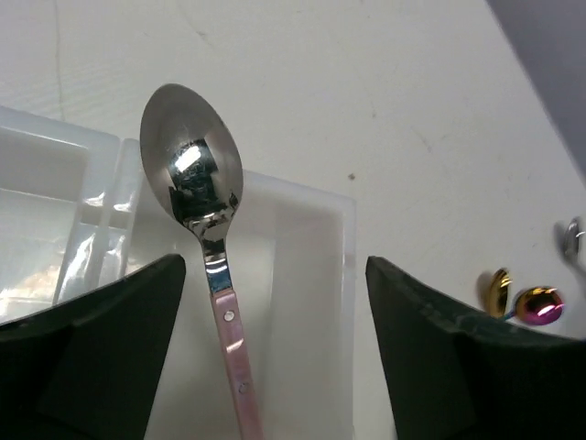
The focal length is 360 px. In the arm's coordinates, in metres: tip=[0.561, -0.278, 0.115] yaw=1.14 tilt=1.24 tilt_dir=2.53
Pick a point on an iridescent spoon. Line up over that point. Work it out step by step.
Iridescent spoon: at (192, 165)
Where the gripper would land: (213, 288)
Offset right in the picture ≈ -0.037 m
Offset up in the picture ≈ 0.036 m
Picture right, in the arm's axes = (cos(yaw), sin(yaw)) = (cos(1.14), sin(1.14)) = (0.418, 0.909)
Picture up, in the arm's axes = (-sin(yaw), cos(yaw)) = (-0.909, 0.418)
Move = offset right × picture right + offset up × picture up = -0.037 × (0.418, 0.909) + 0.036 × (-0.909, 0.418) = (-0.048, -0.019) m
New position = tip + move = (0.561, -0.278) + (-0.048, -0.019) = (0.513, -0.297) m
Length of the move = √((-0.048)² + (-0.019)²) = 0.052 m
Lined up to begin with (within 0.02 m)? 0.052 ≥ 0.02, so no
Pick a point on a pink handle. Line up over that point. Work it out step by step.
Pink handle: at (224, 304)
Where the gripper would land: (213, 288)
Offset right in the picture ≈ -0.017 m (measured in the arm's xy plane; from this camera angle, the point appears right of the landing spot)
Offset up in the picture ≈ -0.016 m
Picture right, in the arm's axes = (cos(yaw), sin(yaw)) = (cos(1.14), sin(1.14)) = (0.418, 0.909)
Picture up, in the arm's axes = (-sin(yaw), cos(yaw)) = (-0.909, 0.418)
Move = offset right × picture right + offset up × picture up = -0.017 × (0.418, 0.909) + (-0.016) × (-0.909, 0.418) = (0.007, -0.022) m
New position = tip + move = (0.561, -0.278) + (0.007, -0.022) = (0.568, -0.300) m
Length of the move = √(0.007² + (-0.022)²) = 0.023 m
Lined up to begin with (within 0.02 m)? 0.023 ≥ 0.02, so no
